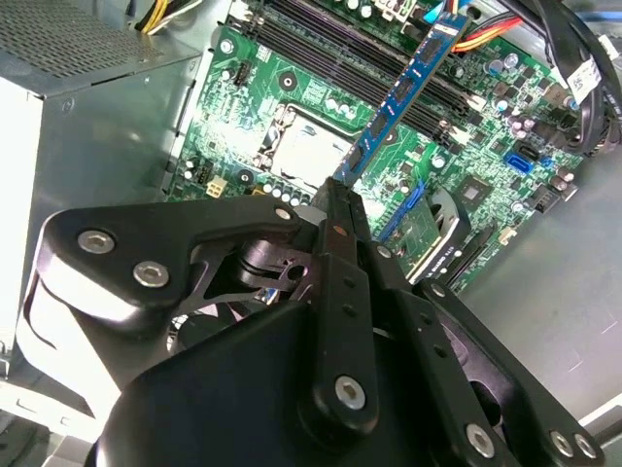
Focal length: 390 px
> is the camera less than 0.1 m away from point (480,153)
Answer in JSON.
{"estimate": false}
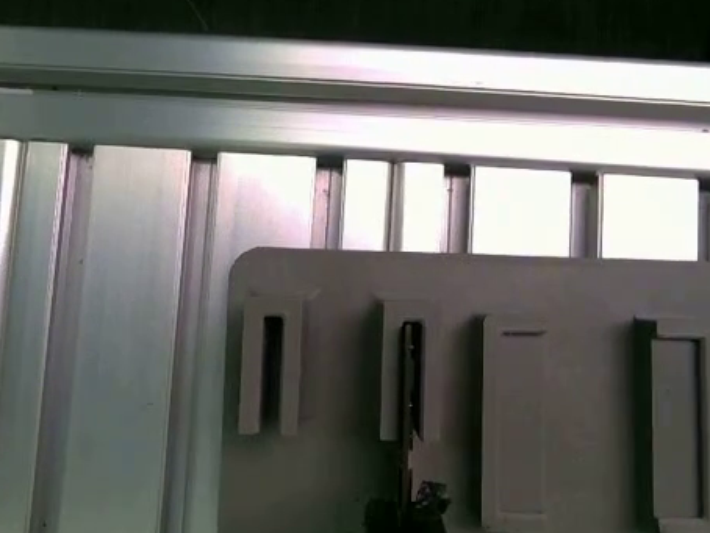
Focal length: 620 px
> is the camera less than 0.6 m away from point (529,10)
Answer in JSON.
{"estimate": false}
